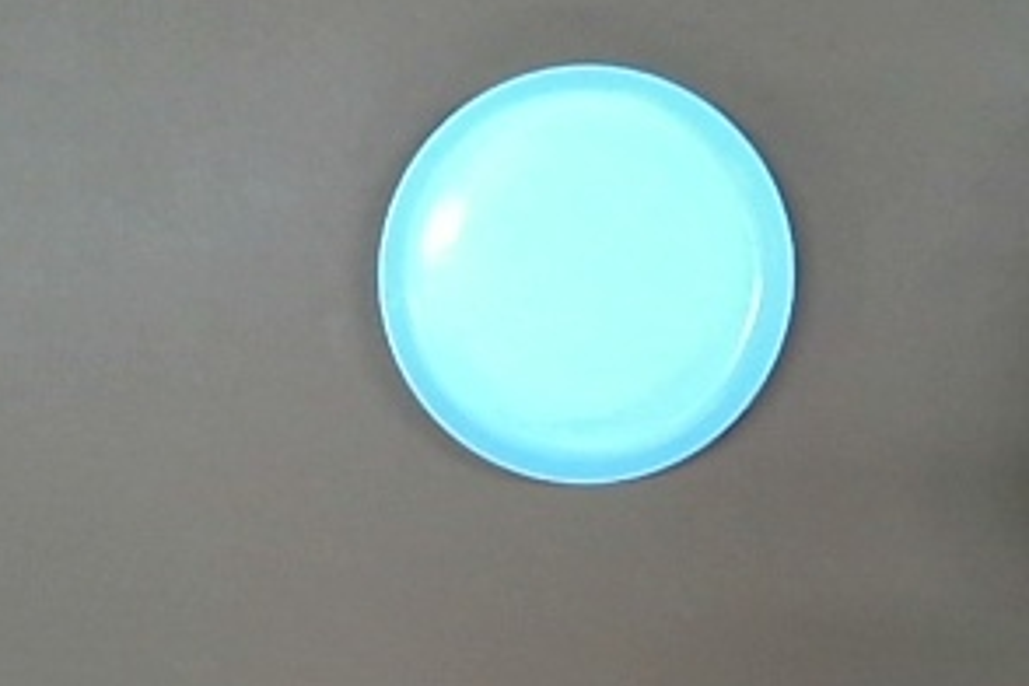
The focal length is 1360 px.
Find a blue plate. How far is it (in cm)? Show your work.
Location: (586, 239)
Opposite edges: (379, 274), (792, 274)
Size in the image = 792 - 379 = 413 px
Actual size ≈ 18.6 cm
Depth = focal length * actual size / size in the image = 1360 * 18.6 / 413 = 61.2 cm
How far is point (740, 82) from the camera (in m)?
0.612
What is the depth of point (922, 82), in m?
0.610
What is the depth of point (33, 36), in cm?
62.0
